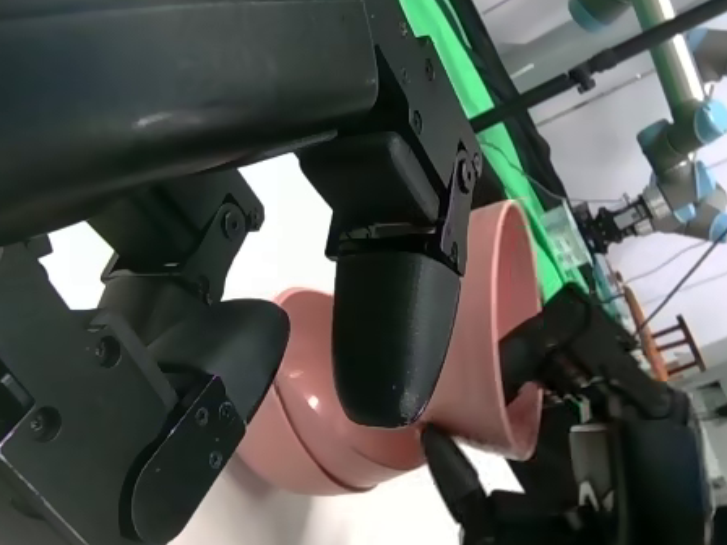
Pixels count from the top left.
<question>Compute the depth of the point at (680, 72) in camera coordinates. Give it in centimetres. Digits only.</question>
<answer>126.2</answer>
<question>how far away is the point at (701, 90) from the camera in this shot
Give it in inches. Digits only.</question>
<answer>49.8</answer>
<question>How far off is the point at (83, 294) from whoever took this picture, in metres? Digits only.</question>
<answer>0.302</answer>
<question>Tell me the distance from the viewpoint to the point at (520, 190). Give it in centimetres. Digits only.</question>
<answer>110.6</answer>
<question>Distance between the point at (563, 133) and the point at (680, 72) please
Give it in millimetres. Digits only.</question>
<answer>861</answer>
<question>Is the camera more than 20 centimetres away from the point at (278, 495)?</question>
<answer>Yes</answer>
